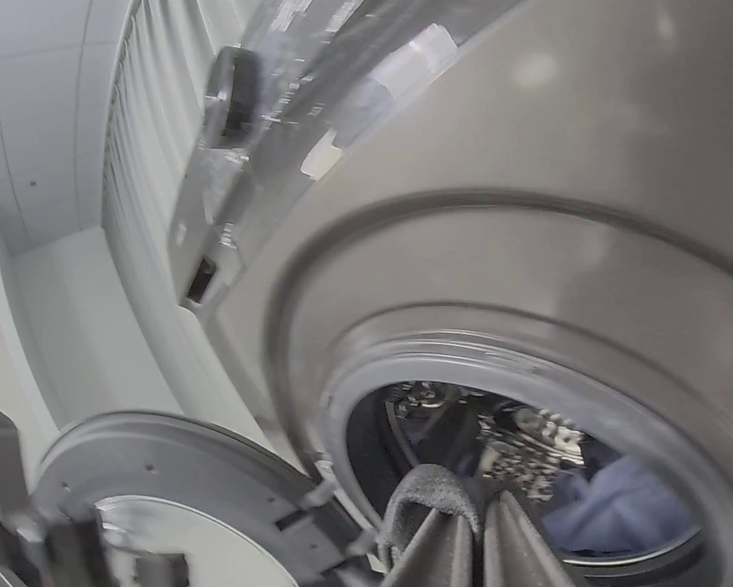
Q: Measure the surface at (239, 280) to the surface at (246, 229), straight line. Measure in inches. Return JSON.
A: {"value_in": 2}
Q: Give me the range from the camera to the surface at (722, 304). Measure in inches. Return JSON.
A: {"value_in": 3}
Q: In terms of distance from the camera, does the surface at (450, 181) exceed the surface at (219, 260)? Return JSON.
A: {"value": false}
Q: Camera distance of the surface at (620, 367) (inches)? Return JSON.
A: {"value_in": 4}
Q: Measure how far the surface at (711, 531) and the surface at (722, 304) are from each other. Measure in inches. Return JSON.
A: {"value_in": 5}
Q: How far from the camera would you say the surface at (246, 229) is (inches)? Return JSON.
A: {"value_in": 9}
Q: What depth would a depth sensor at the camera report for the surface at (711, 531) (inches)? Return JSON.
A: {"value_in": 3}
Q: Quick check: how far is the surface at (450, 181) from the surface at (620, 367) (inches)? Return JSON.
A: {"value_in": 4}
